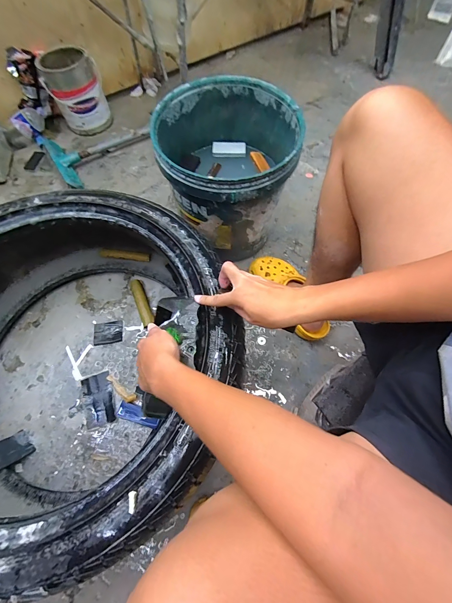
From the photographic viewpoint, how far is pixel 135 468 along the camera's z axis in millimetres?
383

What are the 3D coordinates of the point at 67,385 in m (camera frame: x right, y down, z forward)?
(-0.378, 0.201, 0.665)

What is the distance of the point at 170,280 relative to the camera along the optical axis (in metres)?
0.73

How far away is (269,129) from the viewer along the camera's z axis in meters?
0.67

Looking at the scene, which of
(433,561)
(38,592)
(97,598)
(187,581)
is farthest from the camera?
(97,598)

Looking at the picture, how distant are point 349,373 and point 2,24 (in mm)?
1370

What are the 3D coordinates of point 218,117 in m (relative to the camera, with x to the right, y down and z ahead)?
(-0.018, -0.460, 0.696)

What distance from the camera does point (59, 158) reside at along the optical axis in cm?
92.0

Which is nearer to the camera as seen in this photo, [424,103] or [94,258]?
[424,103]

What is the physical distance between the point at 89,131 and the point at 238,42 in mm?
806

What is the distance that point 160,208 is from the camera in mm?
574

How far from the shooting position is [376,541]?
141mm

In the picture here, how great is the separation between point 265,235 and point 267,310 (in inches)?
16.57

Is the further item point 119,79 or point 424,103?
point 119,79

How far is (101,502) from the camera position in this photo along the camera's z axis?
0.36m

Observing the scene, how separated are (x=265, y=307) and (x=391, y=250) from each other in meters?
0.19

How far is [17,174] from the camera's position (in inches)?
37.92

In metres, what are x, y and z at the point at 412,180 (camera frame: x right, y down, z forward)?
(0.228, -0.148, 0.340)

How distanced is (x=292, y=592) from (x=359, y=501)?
64mm

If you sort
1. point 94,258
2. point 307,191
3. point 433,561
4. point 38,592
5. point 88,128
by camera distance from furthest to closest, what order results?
1. point 88,128
2. point 307,191
3. point 94,258
4. point 38,592
5. point 433,561

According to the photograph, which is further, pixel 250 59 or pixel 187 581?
pixel 250 59

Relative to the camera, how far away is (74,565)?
1.104 feet

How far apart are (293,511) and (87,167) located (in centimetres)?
111.3
